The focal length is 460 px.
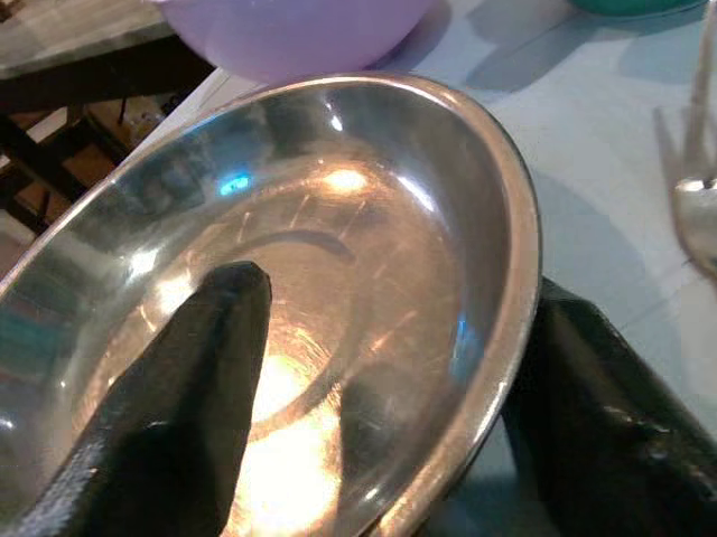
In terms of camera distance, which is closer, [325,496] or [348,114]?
[325,496]

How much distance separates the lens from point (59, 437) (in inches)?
6.03

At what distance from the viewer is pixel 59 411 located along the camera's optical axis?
0.525ft

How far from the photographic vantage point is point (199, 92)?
297 mm

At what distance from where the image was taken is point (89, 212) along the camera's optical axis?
0.601 feet

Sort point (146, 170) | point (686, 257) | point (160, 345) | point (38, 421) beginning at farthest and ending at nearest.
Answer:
point (146, 170) > point (38, 421) > point (686, 257) > point (160, 345)

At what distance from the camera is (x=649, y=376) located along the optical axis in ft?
0.22

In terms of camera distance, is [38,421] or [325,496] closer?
[325,496]

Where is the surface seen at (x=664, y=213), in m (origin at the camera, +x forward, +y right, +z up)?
(0.104, 0.070, 0.012)

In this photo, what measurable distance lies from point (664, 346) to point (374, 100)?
0.353 feet

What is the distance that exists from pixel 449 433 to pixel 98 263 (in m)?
0.17

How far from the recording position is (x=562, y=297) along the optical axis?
89 millimetres

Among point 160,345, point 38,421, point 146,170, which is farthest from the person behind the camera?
point 146,170

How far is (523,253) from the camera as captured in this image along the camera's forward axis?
7.9 cm

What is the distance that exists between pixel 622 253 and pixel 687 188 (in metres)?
0.02

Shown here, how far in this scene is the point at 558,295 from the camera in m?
0.09

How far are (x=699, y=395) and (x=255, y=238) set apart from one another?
0.14 m

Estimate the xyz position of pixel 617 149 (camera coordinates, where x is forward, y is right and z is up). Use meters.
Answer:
(0.120, 0.068, 0.030)

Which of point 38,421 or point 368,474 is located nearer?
point 368,474

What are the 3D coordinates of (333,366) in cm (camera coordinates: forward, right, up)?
(12.3, -0.7, -2.8)

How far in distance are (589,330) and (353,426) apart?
6.0 cm

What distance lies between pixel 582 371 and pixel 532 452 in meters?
0.02

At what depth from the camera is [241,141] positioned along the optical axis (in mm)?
186
